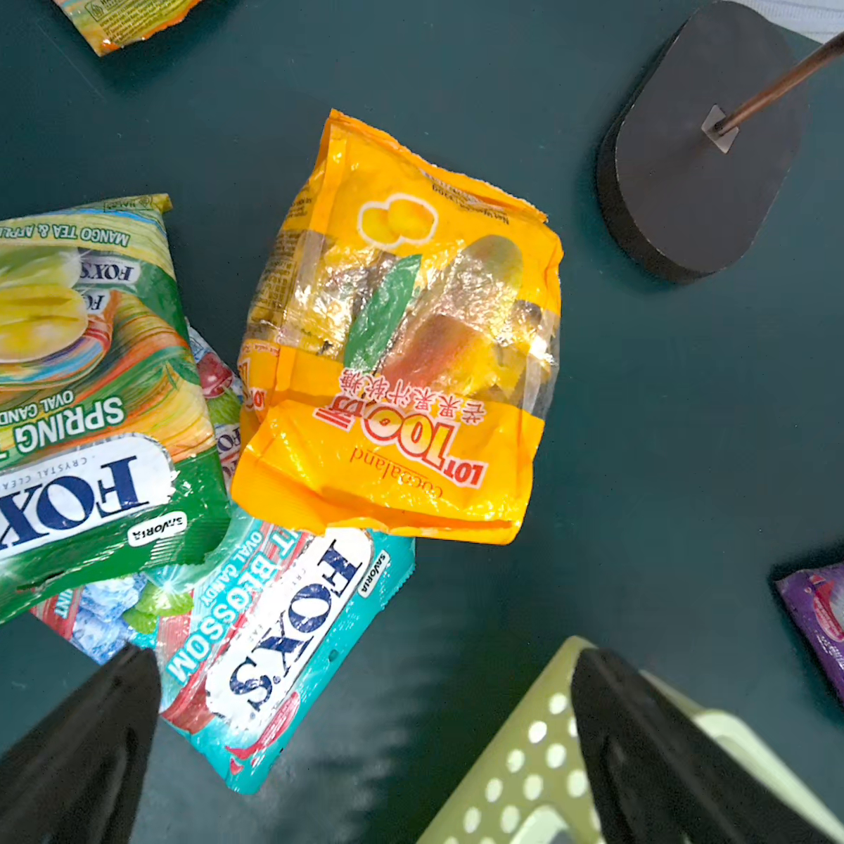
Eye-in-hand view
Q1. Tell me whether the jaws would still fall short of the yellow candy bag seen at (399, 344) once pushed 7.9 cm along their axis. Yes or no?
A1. yes

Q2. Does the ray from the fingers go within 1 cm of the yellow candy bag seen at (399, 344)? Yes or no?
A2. no

